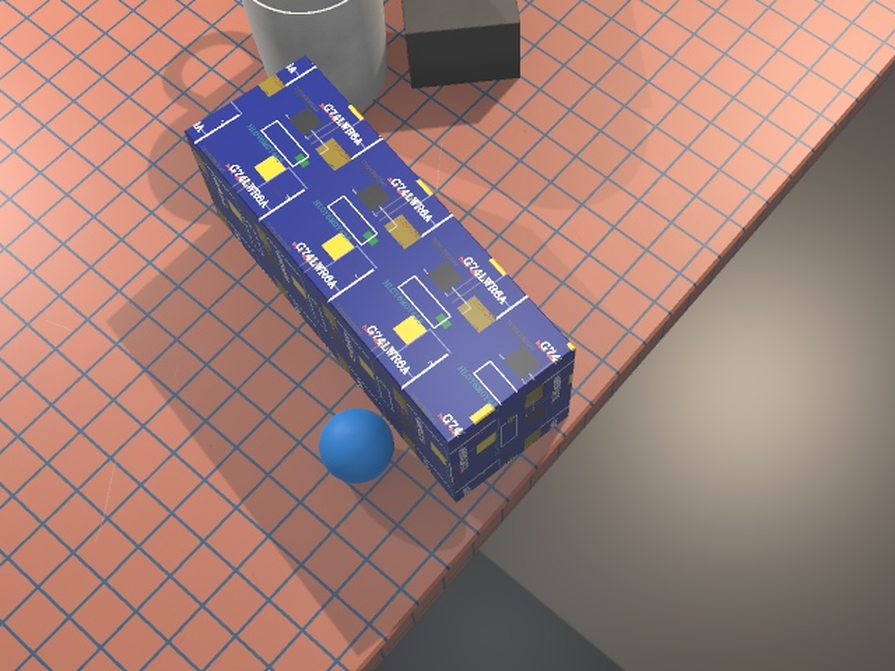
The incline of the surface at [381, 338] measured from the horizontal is 0 deg.
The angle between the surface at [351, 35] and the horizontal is 89 deg.
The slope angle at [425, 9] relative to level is 0 deg.
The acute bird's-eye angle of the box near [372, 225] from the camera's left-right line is 52 deg.
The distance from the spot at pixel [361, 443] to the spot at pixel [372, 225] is 4.7 inches.
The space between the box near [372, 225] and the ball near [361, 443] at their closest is 0.2 inches.
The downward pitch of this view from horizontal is 65 deg.
